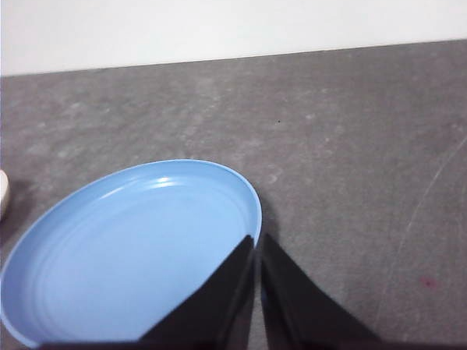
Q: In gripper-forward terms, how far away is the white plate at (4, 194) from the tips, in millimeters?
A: 214 millimeters.
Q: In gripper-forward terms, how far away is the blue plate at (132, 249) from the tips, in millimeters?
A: 148 millimeters.
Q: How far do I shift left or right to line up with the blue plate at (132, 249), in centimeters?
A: Left by 10.5 centimeters.
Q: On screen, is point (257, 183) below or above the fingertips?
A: Above.
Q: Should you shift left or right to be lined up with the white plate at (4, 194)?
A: Left.
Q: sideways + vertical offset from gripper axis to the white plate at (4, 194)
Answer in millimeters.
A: Left by 253 millimeters, then down by 86 millimeters.
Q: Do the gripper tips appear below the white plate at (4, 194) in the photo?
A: Yes.
